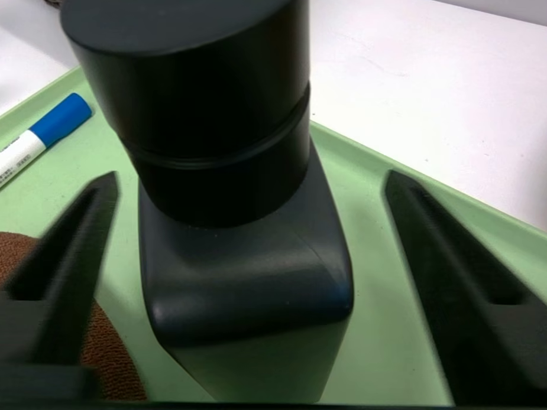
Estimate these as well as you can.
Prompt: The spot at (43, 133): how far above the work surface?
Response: Its height is 1.6 cm.

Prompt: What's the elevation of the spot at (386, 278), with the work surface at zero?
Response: Its height is 0.0 cm.

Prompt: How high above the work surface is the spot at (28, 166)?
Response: Its height is 0.0 cm.

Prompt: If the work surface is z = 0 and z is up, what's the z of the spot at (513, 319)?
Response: It's 8.4 cm up.

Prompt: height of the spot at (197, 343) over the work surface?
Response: Its height is 7.9 cm.

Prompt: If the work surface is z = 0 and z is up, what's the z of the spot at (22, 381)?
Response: Its height is 10.4 cm.

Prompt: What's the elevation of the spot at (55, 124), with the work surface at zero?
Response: Its height is 1.5 cm.

